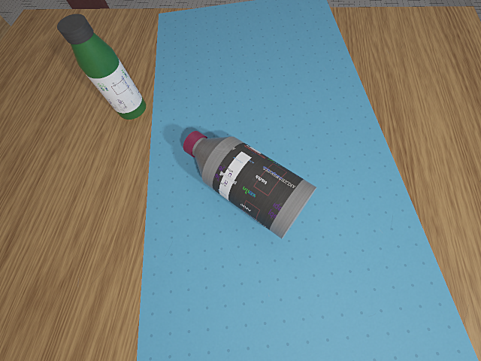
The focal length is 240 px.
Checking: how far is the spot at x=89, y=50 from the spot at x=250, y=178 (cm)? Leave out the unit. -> 22.7
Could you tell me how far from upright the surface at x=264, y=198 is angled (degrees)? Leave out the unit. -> 60
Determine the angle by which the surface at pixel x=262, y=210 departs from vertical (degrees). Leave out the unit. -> 37
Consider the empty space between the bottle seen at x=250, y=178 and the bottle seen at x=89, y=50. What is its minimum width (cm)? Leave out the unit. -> 11.8
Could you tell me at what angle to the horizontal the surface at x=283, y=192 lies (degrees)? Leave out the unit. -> 4
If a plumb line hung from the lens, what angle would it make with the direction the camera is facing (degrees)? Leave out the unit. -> 24
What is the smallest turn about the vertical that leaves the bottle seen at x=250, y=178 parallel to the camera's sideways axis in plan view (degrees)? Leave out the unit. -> 38
